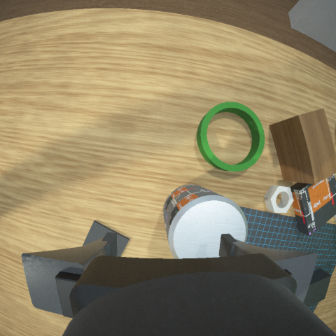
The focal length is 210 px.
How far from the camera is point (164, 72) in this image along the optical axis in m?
0.274

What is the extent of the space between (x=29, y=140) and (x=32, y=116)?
1.51 inches

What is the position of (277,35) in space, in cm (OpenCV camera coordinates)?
(73.7, -87.0, 104.2)

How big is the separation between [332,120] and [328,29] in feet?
4.374

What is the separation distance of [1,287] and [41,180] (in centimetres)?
25.4

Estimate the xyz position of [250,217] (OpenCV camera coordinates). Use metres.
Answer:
(0.124, 0.074, 0.284)

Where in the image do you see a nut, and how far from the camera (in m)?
(283, 202), 0.279 m

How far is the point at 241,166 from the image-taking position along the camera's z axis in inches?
10.17

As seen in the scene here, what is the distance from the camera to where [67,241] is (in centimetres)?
26.7

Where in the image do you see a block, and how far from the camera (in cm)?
[305, 148], 21.7 cm

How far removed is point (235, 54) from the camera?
281 mm

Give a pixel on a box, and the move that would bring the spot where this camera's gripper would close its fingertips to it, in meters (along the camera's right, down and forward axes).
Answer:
(315, 204), offset (0.228, 0.003, 0.129)

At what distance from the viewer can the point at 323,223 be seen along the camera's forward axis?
263 millimetres

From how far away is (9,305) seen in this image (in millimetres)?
257

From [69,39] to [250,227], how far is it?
16.25 inches

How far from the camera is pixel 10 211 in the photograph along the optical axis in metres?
0.259

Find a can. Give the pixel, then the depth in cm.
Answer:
(201,221), 16.8 cm

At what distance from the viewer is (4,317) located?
0.256m

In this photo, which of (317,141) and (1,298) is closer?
(317,141)
